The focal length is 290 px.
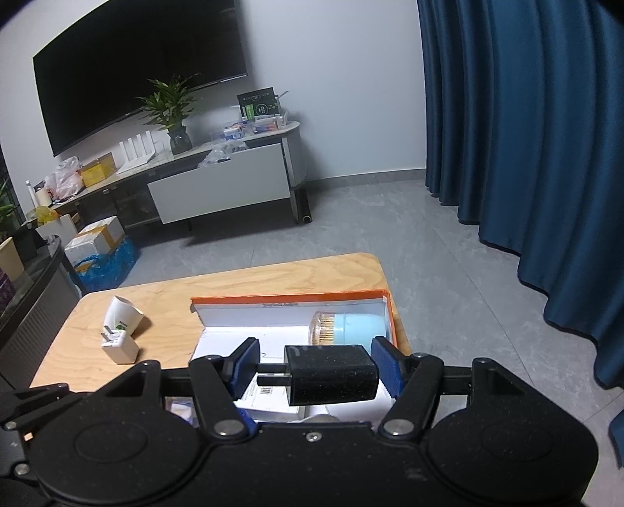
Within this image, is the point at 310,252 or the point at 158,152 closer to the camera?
the point at 310,252

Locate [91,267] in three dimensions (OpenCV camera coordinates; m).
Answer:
(-0.973, -0.032, 0.991)

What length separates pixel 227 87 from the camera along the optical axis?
1.167m

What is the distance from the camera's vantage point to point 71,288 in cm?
63.8

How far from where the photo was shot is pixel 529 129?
0.623 m

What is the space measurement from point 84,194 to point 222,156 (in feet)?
2.642

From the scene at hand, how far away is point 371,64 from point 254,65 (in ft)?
1.859

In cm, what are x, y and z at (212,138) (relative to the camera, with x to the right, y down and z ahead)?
(-47.6, -63.6, 119.2)

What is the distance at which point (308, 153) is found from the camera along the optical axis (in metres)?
1.423

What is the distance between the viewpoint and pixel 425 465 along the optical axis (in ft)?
0.142

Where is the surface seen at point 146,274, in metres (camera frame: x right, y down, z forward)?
(-0.753, -0.003, 1.144)

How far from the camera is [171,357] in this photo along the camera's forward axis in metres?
0.303

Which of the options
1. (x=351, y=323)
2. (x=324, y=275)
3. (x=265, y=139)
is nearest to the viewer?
(x=351, y=323)

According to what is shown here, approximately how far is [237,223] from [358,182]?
26.73 inches

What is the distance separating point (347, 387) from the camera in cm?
11.8

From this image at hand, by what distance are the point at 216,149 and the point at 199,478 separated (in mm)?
1169

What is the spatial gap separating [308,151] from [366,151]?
306 millimetres

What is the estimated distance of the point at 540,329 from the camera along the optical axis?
634mm

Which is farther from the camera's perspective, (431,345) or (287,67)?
(287,67)

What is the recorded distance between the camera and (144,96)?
1061 millimetres

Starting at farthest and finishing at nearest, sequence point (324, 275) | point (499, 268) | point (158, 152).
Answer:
point (158, 152)
point (499, 268)
point (324, 275)

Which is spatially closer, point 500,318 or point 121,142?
point 500,318

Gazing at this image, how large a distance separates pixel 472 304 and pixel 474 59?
85.1cm
